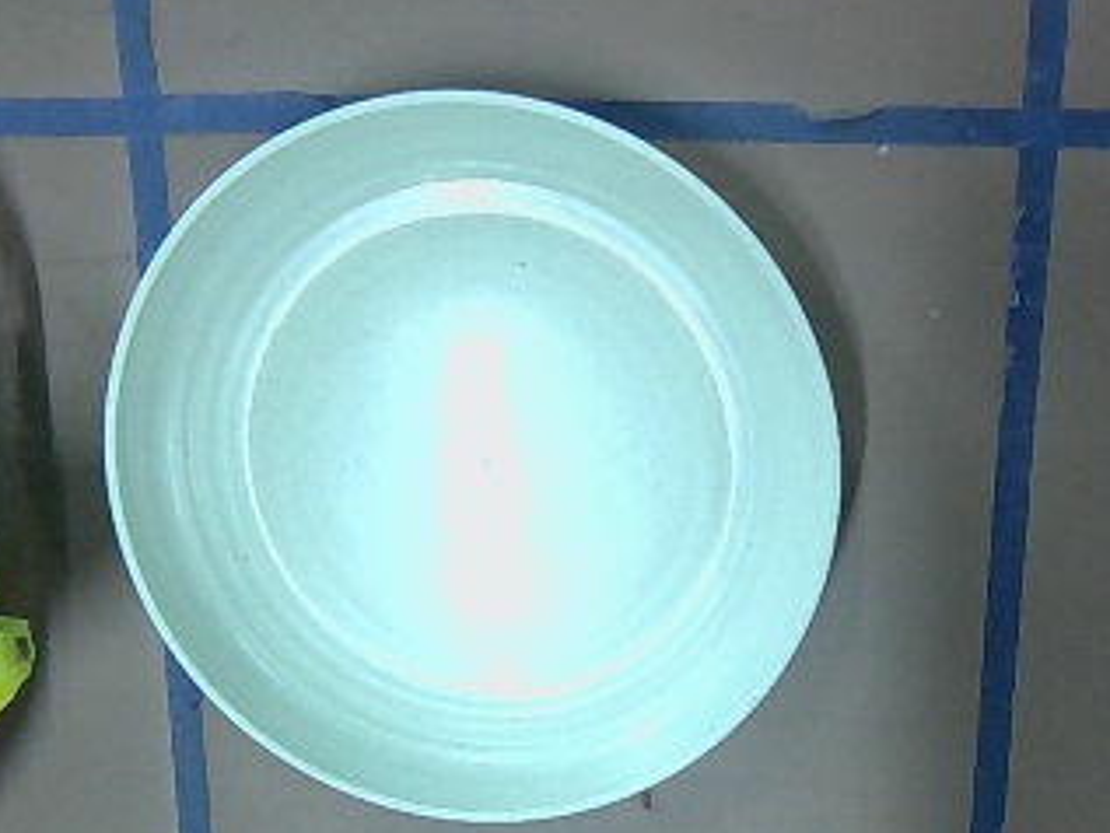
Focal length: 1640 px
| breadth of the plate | 19.6 centimeters |
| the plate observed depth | 45.4 centimeters |
